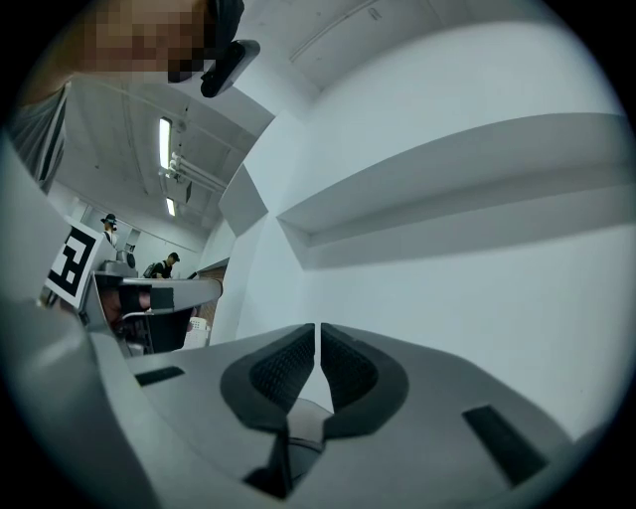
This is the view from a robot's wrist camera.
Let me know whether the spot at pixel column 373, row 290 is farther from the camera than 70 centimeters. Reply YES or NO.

NO

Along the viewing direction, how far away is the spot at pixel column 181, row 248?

377.6 centimeters

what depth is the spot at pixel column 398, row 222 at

34.2 centimeters

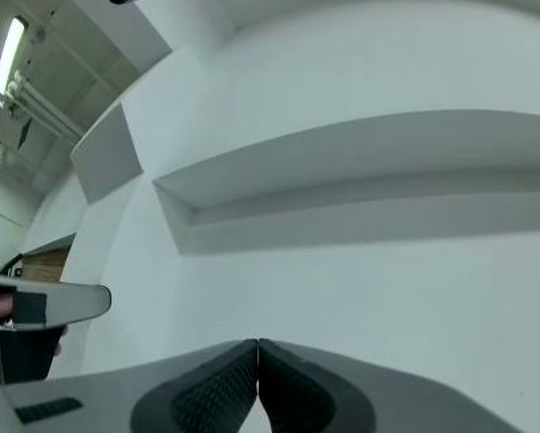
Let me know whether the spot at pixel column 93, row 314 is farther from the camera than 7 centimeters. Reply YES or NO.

YES

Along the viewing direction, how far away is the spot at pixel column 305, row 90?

40.2 centimeters

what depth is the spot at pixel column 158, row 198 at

47.8 centimeters

